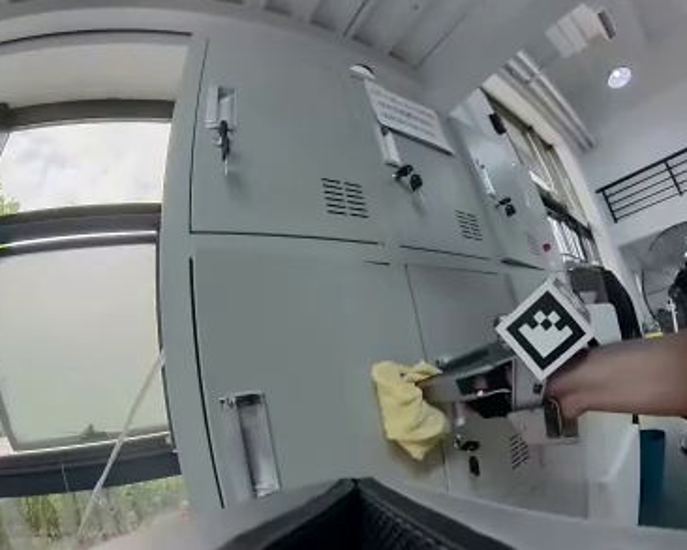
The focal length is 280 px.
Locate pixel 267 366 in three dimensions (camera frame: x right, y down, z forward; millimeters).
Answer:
(-77, 91, 269)

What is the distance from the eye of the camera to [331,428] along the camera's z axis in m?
0.273

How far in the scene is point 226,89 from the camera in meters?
0.409

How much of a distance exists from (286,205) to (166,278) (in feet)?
0.571

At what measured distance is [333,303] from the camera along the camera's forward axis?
0.342m

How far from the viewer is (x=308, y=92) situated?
1.615 feet

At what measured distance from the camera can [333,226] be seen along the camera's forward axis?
0.395 m

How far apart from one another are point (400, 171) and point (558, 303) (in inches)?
14.03

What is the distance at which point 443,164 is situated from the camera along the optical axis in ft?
2.012

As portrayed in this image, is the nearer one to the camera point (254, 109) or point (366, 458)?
point (366, 458)

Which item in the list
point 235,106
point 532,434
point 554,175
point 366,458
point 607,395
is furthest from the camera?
point 554,175

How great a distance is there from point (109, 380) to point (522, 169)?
182.1 centimetres

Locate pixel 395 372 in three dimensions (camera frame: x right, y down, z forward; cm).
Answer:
(6.2, 11.4, 31.6)

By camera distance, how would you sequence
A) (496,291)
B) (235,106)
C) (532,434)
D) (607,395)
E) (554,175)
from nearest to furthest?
(607,395) < (532,434) < (235,106) < (496,291) < (554,175)

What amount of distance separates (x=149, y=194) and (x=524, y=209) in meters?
1.370

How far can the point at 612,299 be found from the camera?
5.678 ft

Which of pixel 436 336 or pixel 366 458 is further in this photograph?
pixel 436 336

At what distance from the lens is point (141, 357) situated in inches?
33.76

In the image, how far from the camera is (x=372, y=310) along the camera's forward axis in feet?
1.202

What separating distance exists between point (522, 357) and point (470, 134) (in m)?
0.739

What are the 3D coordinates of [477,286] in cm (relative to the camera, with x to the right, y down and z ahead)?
(25.0, 1.4, 50.3)

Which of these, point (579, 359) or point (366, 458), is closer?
point (579, 359)

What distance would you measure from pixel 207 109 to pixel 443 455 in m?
0.596
